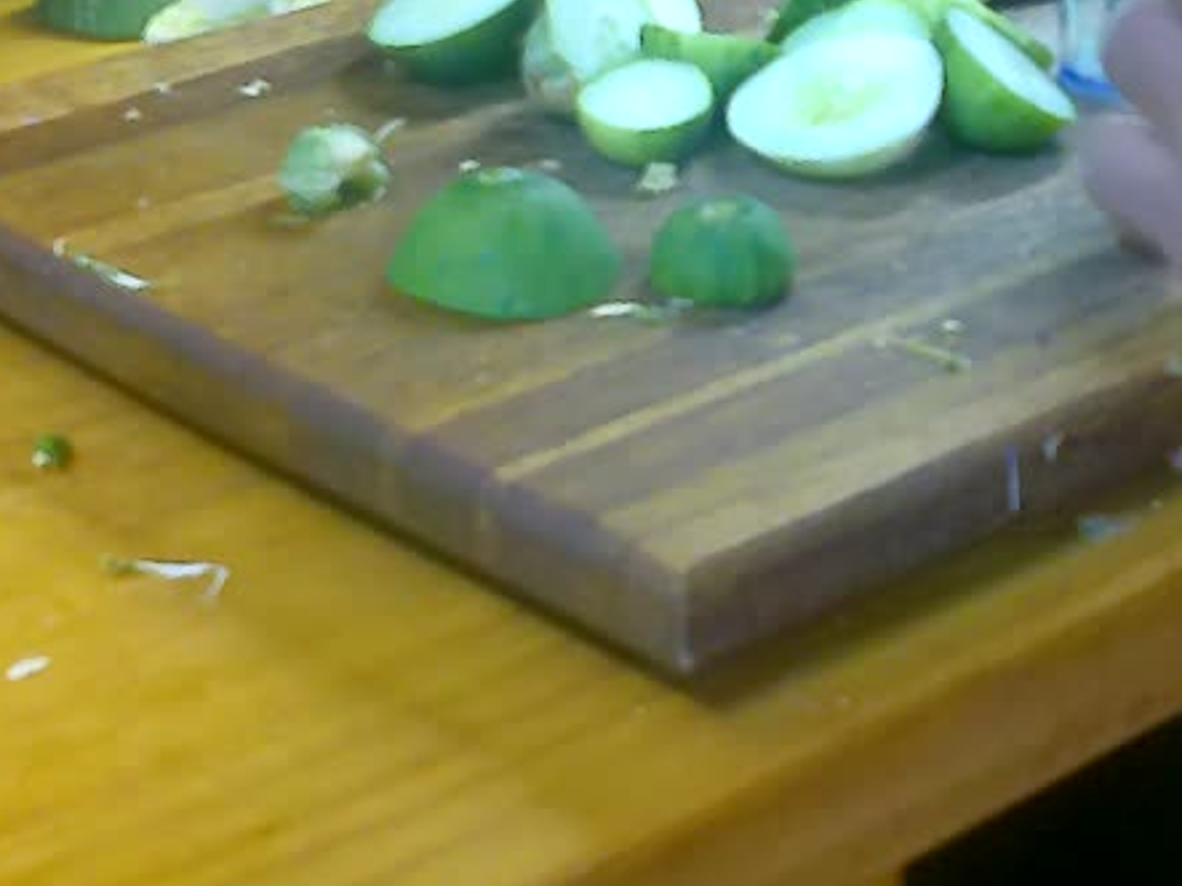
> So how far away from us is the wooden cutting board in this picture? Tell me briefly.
99.5 centimeters, roughly.
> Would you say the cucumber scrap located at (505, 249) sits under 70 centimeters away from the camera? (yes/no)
No
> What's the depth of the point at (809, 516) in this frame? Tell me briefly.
The camera is 94.8 centimeters from the point at (809, 516).
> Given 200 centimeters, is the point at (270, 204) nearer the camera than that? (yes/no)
Yes
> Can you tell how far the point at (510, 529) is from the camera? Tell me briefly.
Somewhere near 96.1 centimeters.
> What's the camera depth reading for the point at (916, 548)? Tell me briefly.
96.8 centimeters, roughly.
